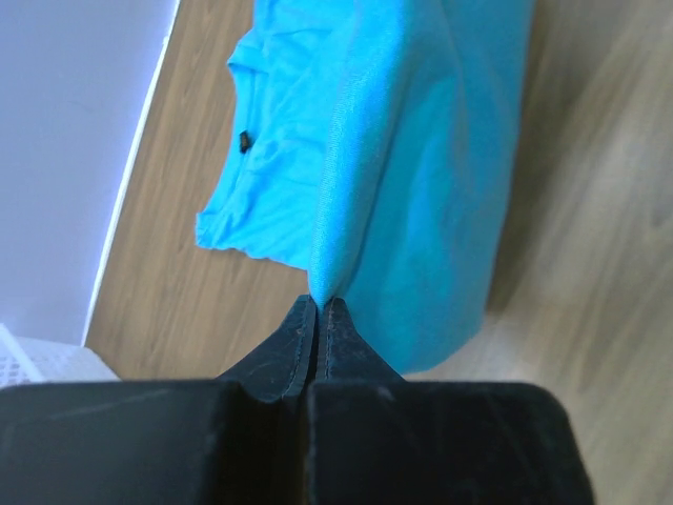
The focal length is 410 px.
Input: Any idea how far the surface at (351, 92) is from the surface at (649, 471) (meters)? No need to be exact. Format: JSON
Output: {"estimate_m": 0.24}
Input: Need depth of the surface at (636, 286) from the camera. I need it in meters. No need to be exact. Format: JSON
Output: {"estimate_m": 0.22}
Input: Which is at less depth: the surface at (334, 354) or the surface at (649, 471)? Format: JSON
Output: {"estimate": "surface at (334, 354)"}
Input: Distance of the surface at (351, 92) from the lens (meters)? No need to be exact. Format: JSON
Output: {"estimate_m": 0.12}
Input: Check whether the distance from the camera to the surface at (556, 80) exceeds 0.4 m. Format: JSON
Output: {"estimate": false}
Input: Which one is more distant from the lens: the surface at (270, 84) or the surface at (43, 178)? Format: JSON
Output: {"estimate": "surface at (43, 178)"}
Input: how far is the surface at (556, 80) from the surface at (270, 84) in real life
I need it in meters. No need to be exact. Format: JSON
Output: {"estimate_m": 0.24}
